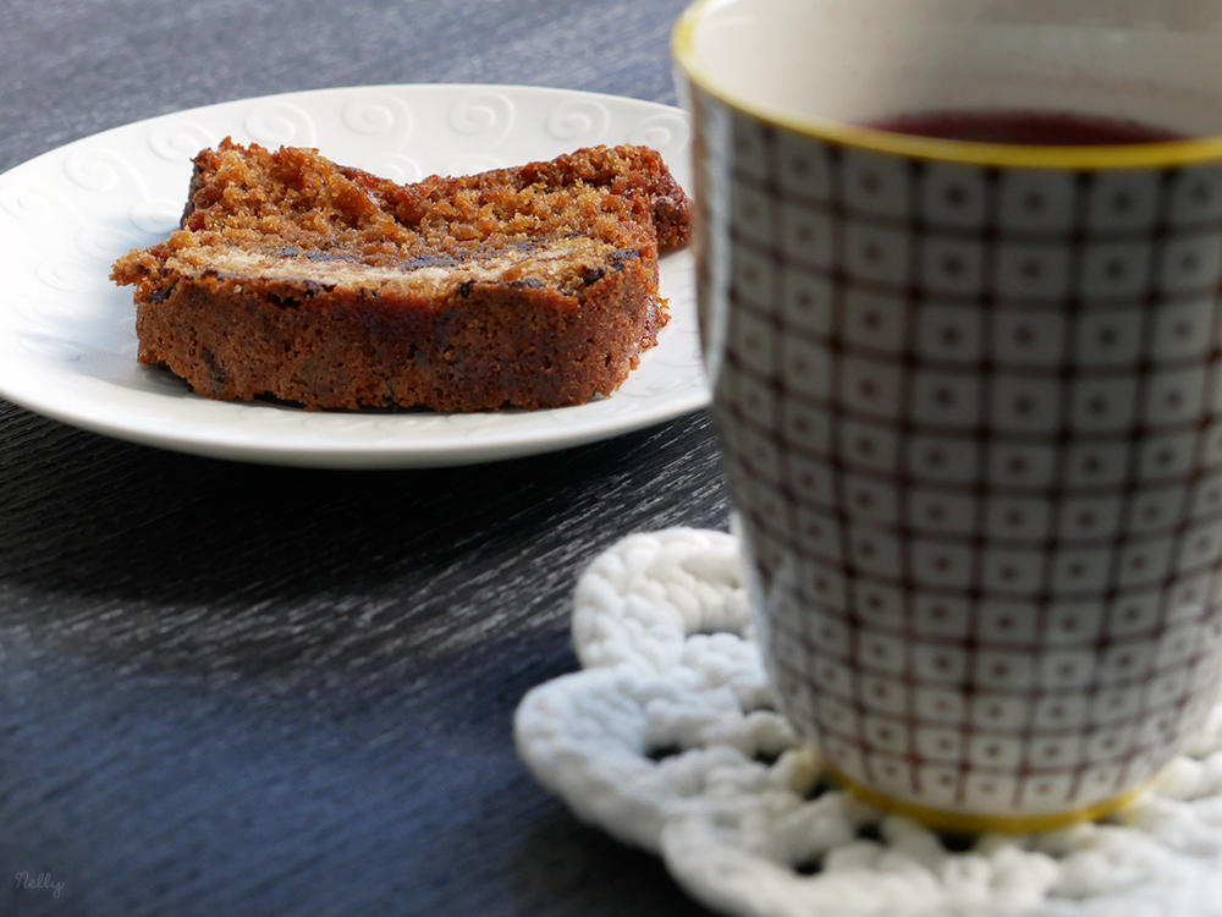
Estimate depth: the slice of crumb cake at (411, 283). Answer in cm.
36.9
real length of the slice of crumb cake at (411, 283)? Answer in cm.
10.0
